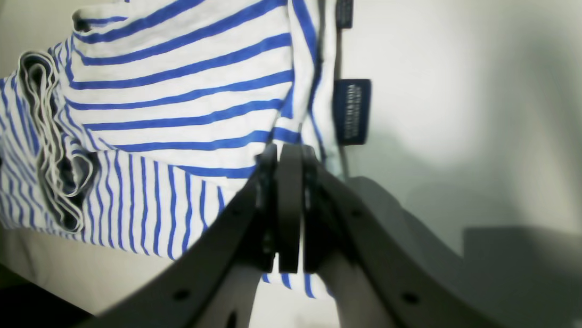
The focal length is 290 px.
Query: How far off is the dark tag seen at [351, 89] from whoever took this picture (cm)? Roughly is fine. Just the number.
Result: 15
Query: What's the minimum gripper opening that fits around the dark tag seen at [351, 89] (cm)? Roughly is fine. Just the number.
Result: 2
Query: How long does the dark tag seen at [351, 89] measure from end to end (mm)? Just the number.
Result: 33
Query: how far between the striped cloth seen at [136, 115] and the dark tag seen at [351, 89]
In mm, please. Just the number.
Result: 176
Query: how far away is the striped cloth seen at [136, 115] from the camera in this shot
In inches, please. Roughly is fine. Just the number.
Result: 9
